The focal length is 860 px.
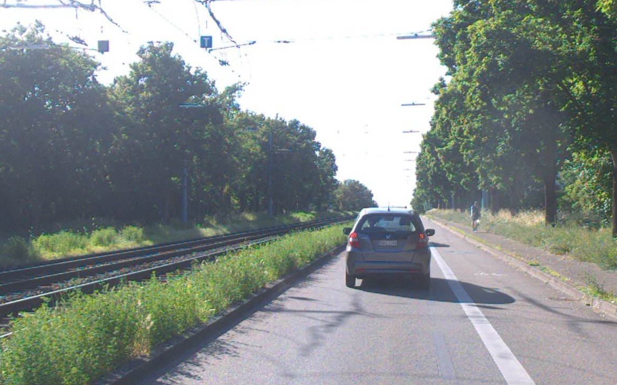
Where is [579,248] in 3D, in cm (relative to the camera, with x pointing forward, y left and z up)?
(2359, -762, -150)

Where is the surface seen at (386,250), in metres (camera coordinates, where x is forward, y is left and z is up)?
(15.69, -1.43, -1.02)

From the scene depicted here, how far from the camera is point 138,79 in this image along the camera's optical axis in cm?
6898

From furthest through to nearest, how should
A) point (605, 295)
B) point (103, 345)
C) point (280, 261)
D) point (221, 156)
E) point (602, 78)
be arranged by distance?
1. point (221, 156)
2. point (602, 78)
3. point (280, 261)
4. point (605, 295)
5. point (103, 345)

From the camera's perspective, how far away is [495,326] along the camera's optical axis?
11137 millimetres

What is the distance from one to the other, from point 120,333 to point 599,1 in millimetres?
10651

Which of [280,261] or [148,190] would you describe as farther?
[148,190]

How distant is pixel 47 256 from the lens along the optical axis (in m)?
24.9

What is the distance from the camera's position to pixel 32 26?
5714 cm

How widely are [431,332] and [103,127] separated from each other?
157ft

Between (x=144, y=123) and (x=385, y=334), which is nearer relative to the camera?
(x=385, y=334)

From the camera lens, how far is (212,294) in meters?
11.9

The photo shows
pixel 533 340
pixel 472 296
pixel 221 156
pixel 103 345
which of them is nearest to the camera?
pixel 103 345

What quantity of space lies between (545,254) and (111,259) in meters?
13.3

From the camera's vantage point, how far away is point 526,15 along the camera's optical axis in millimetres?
24820

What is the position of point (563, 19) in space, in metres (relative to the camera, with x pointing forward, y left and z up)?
(28.29, -8.55, 5.56)

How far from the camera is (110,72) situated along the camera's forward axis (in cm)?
6911

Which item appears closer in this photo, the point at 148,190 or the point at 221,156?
the point at 221,156

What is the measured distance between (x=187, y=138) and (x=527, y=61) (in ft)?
150

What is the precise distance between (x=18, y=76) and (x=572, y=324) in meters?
48.6

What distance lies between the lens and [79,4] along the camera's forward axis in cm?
2283

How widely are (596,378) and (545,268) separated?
507 inches

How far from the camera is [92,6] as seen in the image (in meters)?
24.5
